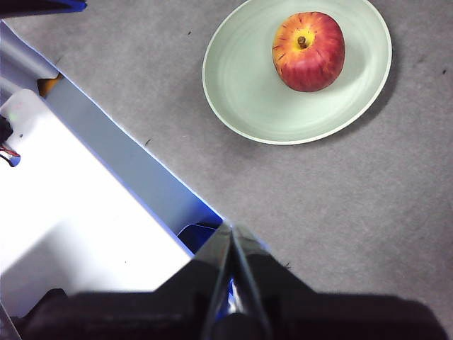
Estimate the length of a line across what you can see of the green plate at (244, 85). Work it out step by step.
Physical span ≈ 19.4 cm
Edge pixels: (202, 72), (388, 72)
Span in the image = 388 - 202 = 186 px
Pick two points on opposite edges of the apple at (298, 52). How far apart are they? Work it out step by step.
Physical span ≈ 6.6 cm
Edge pixels: (272, 52), (344, 52)
Span in the image = 344 - 272 = 72 px
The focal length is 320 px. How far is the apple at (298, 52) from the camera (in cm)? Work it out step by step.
Depth = focal length * physical span / span in the image = 320 * 6.6 / 72 = 29.3 cm
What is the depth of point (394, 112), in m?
0.32
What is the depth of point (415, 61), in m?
0.33
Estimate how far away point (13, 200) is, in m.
0.43
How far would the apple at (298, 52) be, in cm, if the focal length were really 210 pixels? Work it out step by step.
Depth = focal length * physical span / span in the image = 210 * 6.6 / 72 = 19.2 cm
